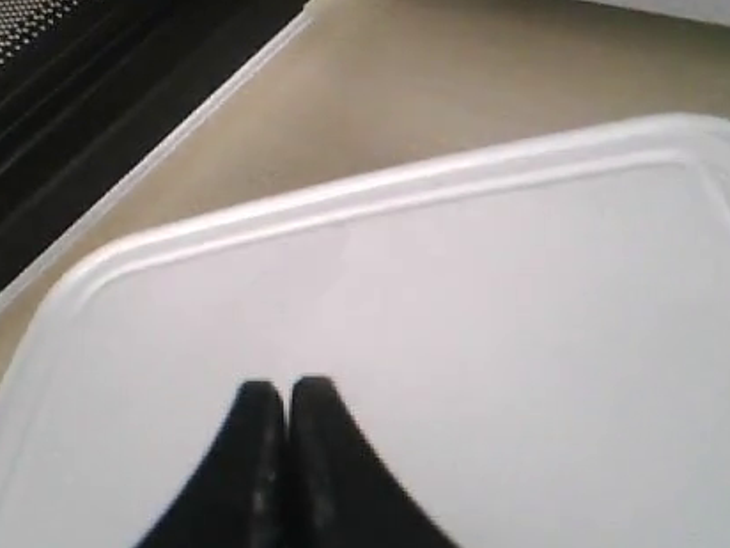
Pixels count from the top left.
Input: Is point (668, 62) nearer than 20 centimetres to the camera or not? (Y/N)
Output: N
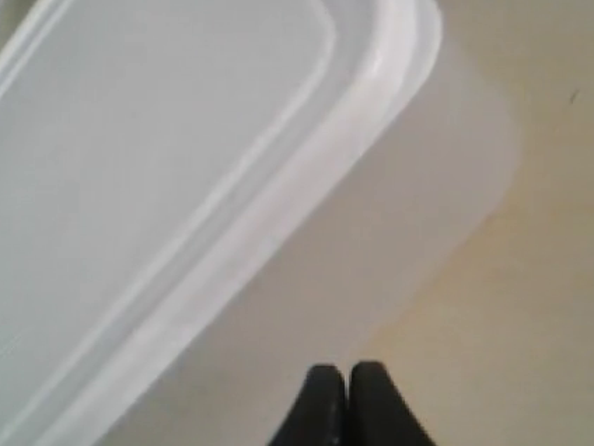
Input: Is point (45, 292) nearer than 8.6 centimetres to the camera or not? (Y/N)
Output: N
